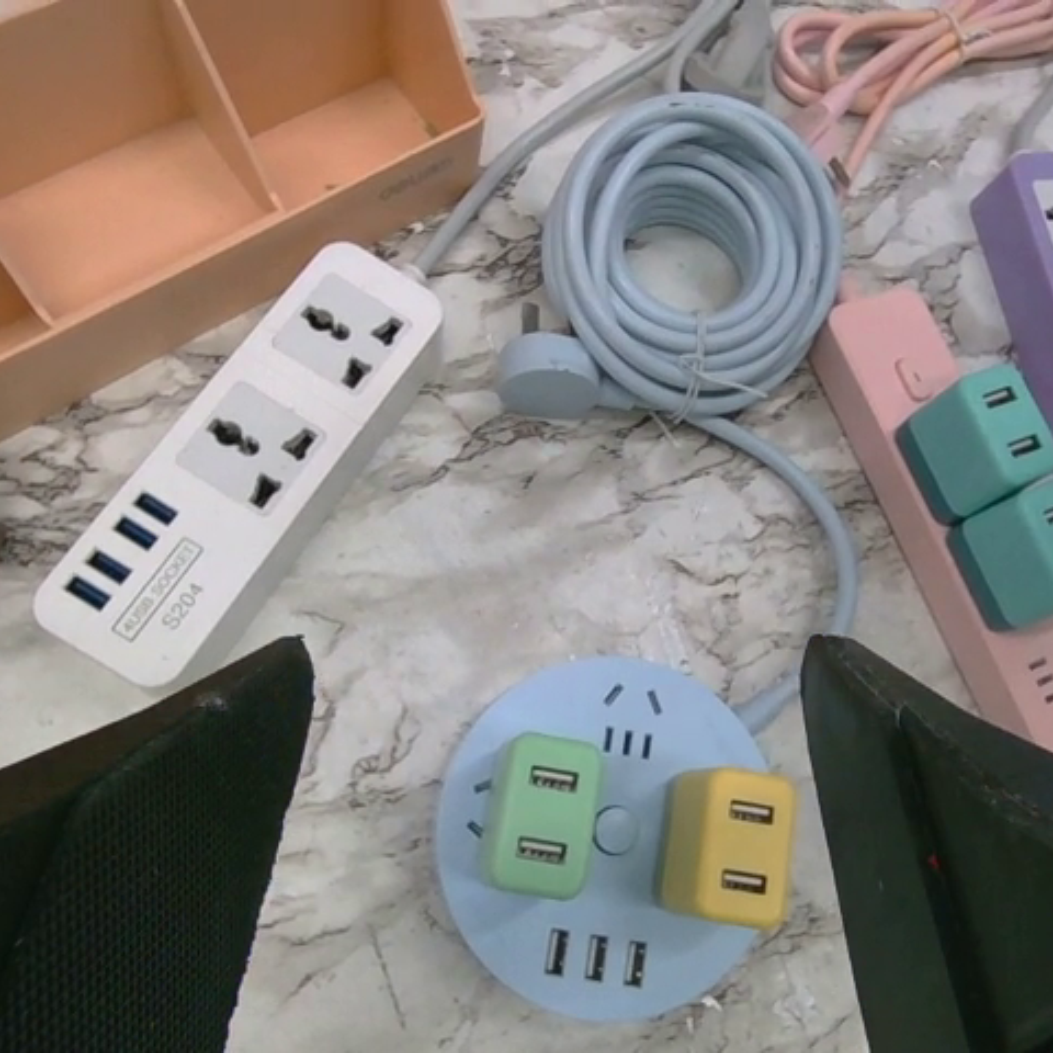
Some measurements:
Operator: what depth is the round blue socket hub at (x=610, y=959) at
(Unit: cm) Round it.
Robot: I'd estimate 28cm.
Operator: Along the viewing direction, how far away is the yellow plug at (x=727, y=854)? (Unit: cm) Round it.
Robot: I'd say 25cm.
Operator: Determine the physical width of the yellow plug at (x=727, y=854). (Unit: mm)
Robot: I'd estimate 36mm.
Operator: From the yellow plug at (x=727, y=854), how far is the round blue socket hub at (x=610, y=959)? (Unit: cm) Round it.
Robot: 6cm
